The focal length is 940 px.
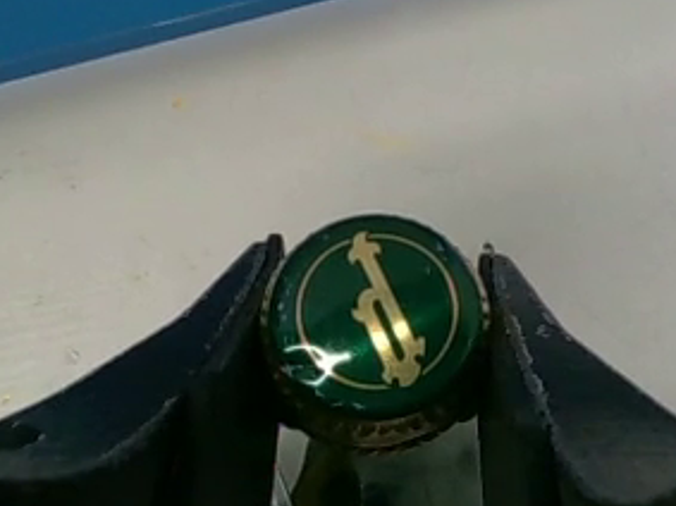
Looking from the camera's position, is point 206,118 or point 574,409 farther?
point 206,118

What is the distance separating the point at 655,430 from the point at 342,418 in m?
0.028

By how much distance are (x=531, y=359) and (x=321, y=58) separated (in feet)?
0.816

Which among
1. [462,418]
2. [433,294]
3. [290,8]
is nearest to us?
[462,418]

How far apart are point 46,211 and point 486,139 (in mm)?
149

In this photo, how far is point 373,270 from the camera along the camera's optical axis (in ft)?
0.376

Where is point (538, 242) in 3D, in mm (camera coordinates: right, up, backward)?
(69, 4, -315)

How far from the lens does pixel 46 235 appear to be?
30.6cm

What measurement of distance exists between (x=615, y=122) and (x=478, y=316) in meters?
0.242

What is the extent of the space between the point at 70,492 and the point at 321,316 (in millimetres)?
77

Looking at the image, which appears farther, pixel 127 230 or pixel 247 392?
pixel 127 230

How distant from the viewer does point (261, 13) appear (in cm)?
33.6

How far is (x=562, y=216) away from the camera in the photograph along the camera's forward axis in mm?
319

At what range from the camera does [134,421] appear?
0.082 meters

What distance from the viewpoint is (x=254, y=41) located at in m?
0.335

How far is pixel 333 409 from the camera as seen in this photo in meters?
0.087

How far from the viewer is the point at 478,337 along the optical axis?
0.356 feet

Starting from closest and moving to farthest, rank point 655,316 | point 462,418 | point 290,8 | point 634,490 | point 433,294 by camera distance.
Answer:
point 634,490
point 462,418
point 433,294
point 655,316
point 290,8

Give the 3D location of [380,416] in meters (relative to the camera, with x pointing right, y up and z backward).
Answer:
(0.004, -0.014, -0.085)

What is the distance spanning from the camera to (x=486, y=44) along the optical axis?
13.40 inches

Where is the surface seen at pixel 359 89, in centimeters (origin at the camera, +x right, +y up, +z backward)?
(0.8, 5.8, -33.0)

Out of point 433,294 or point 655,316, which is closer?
point 433,294

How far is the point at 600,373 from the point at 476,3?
27.1 cm
